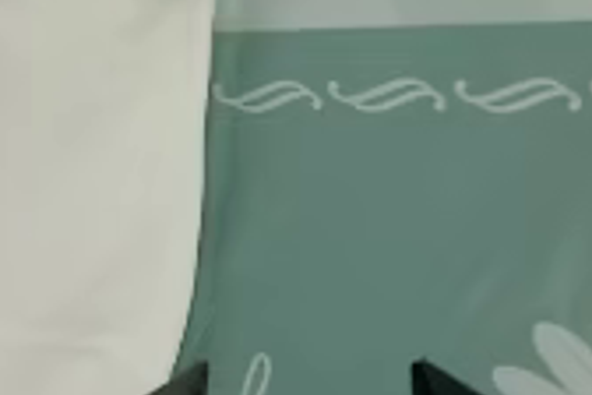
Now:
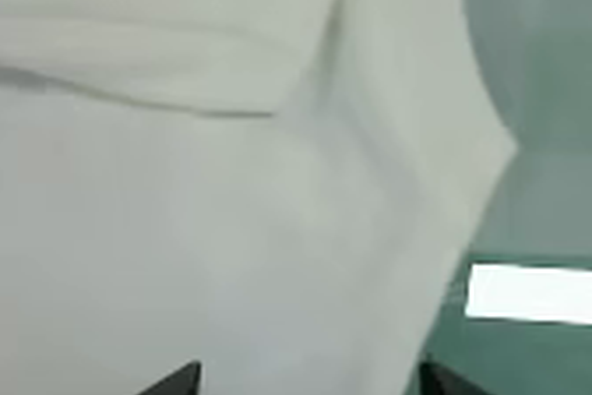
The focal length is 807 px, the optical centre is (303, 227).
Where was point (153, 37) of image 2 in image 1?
out of view
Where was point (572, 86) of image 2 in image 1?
out of view
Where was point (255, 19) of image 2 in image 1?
out of view
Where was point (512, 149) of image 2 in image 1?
out of view
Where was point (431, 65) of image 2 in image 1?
out of view
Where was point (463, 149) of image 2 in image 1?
out of view
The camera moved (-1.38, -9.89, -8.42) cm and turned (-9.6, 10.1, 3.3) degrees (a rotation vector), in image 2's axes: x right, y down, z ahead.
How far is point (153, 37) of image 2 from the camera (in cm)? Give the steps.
In image 1: out of view, so can't triangulate
Depth by eye ≈ 25.7 cm
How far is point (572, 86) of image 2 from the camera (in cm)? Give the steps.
In image 1: out of view, so can't triangulate
Depth by eye ≈ 25.6 cm
